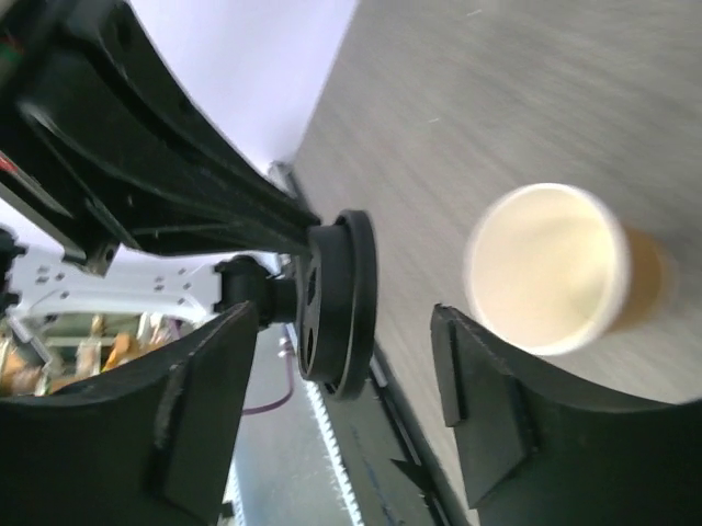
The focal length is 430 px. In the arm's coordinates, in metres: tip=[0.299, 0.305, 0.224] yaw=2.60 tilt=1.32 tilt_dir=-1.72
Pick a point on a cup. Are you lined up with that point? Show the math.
Cup: pixel (559, 276)
Spot straight below the gripper: (367, 316)
Error right in the picture ≈ -0.034 m, ignoring height (the point only appears right of the landing spot because of the viewpoint)
Error up in the picture ≈ 0.043 m
Picture right, in the arm's axes = (cos(yaw), sin(yaw)) = (cos(2.60), sin(2.60)) = (-0.857, 0.516)
Picture up, in the arm's axes = (-sin(yaw), cos(yaw)) = (-0.516, -0.857)
Move = error right × picture right + error up × picture up = -0.034 × (-0.857, 0.516) + 0.043 × (-0.516, -0.857) = (0.007, -0.054) m
Goal = tip + move = (0.299, 0.305) + (0.007, -0.054) = (0.306, 0.251) m
Length of the move = √(0.007² + (-0.054)²) = 0.054 m
Lined up (within 0.02 m)? 0.054 ≥ 0.02, so no
